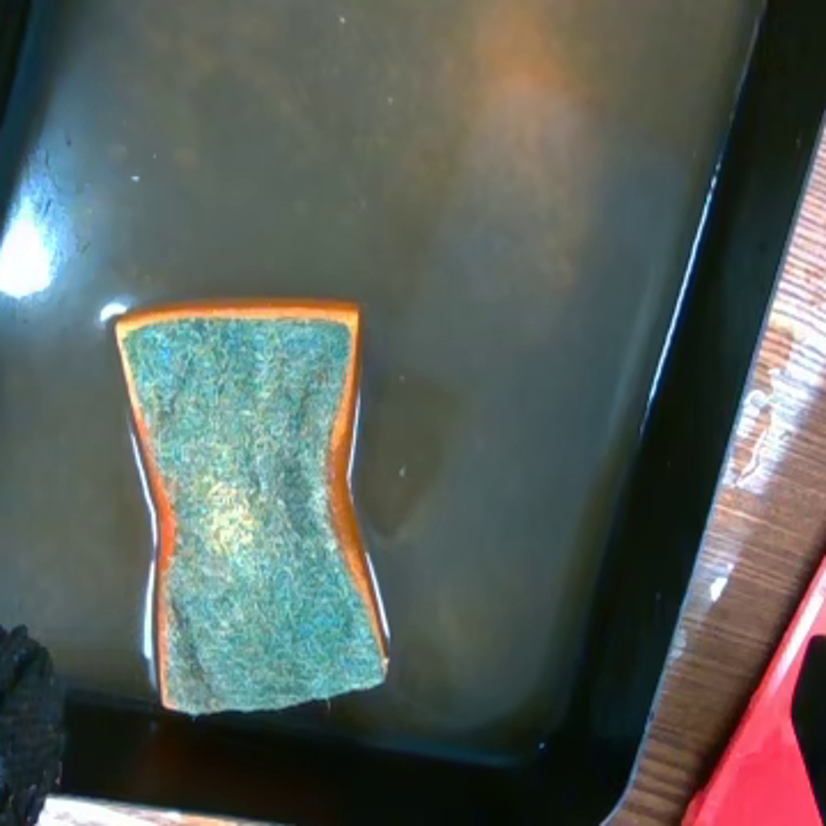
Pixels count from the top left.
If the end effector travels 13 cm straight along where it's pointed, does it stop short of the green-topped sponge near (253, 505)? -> no
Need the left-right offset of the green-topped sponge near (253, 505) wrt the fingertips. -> From here, 38 mm left.
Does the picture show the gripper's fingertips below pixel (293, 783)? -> No.
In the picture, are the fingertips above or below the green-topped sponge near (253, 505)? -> In the picture, the fingertips are below the green-topped sponge near (253, 505).
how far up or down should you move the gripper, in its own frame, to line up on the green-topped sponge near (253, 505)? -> It's 22 mm down in the gripper's frame.
